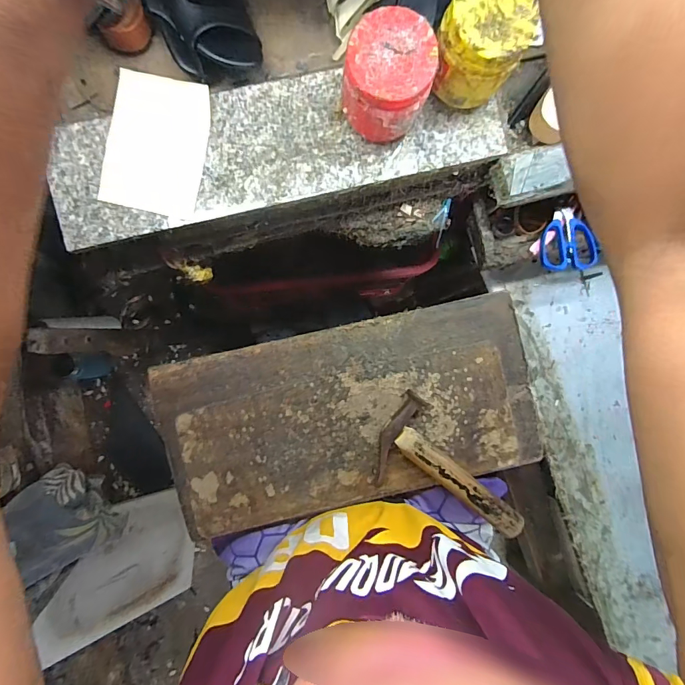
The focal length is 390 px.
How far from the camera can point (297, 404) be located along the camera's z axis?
21.44 inches

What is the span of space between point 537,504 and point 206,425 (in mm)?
847

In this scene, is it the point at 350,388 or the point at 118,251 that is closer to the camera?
the point at 350,388

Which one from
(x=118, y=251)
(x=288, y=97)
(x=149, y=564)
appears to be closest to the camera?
(x=288, y=97)

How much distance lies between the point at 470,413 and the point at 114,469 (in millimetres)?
988

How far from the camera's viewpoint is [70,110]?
0.509 m

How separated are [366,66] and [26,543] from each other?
68.6 cm

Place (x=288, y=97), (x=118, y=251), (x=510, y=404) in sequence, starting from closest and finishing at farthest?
(x=288, y=97), (x=510, y=404), (x=118, y=251)

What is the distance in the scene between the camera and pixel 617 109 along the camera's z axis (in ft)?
0.587

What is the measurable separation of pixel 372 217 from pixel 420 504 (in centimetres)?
42.5

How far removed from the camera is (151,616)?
3.434 feet

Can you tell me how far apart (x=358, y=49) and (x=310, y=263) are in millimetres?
575

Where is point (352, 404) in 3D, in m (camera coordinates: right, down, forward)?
(0.013, 0.085, 0.547)

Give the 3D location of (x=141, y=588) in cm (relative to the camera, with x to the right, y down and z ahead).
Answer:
(-48.9, 59.7, 95.9)

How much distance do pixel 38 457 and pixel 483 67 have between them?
109.6cm

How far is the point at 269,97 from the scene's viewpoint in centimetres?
49.4

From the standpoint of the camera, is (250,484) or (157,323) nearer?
(250,484)

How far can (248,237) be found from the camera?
0.570m

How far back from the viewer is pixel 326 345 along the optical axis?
54.7 cm

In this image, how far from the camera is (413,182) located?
21.74 inches

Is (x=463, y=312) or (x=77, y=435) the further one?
(x=77, y=435)

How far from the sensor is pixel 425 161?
510mm

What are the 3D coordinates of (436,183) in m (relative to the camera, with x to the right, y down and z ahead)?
(0.135, -0.227, 0.566)
